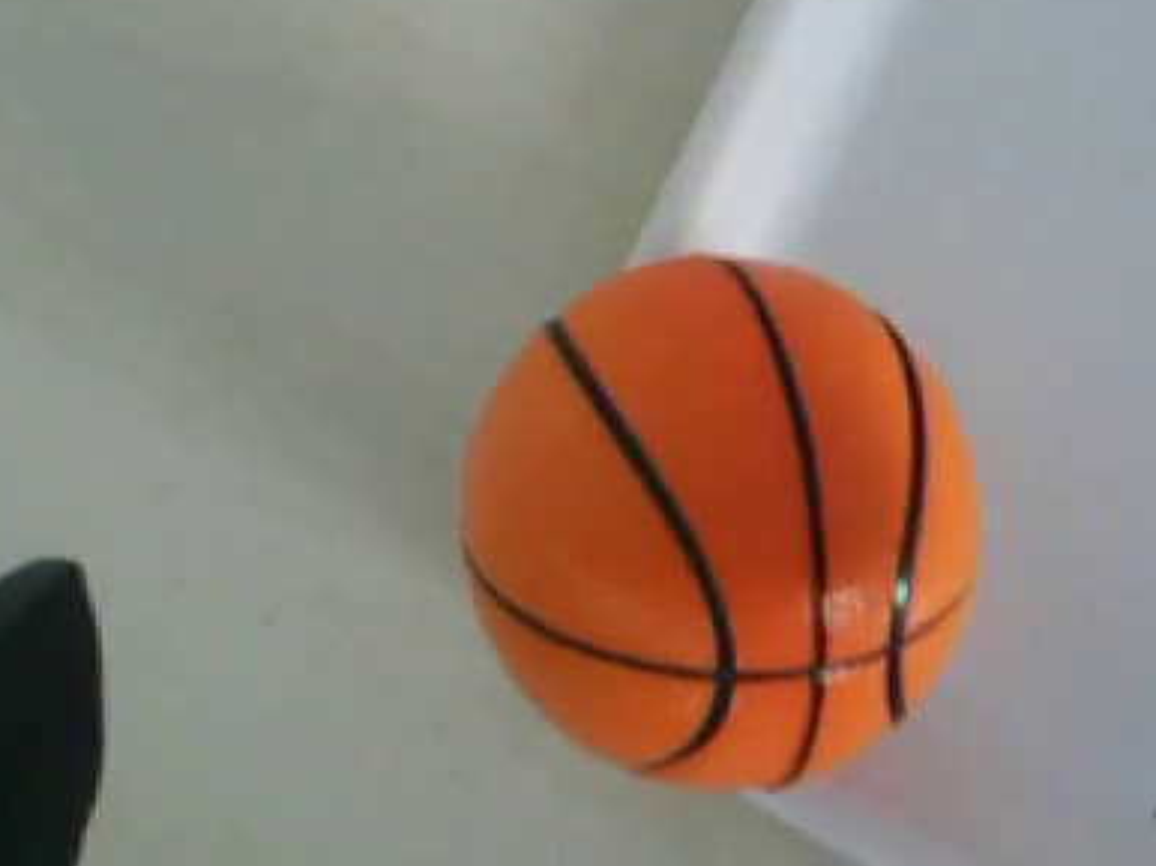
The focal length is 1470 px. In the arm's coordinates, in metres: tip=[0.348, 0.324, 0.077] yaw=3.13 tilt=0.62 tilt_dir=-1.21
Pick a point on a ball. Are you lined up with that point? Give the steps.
Ball: at (720, 522)
Where the gripper would land if lowered vertically: (733, 661)
Offset right in the picture ≈ -0.001 m
Offset up in the picture ≈ 0.013 m
Picture right, in the arm's axes = (cos(yaw), sin(yaw)) = (cos(3.13), sin(3.13)) = (-1.000, 0.012)
Picture up, in the arm's axes = (-sin(yaw), cos(yaw)) = (-0.012, -1.000)
Move = offset right * picture right + offset up * picture up = -0.001 * (-1.000, 0.012) + 0.013 * (-0.012, -1.000) = (0.001, -0.013) m
New position = tip + move = (0.348, 0.324) + (0.001, -0.013) = (0.349, 0.311) m
Distance to move = sqrt(0.001^2 + (-0.013)^2) = 0.013 m
Lined up (within 0.02 m)? 0.013 < 0.02, so yes
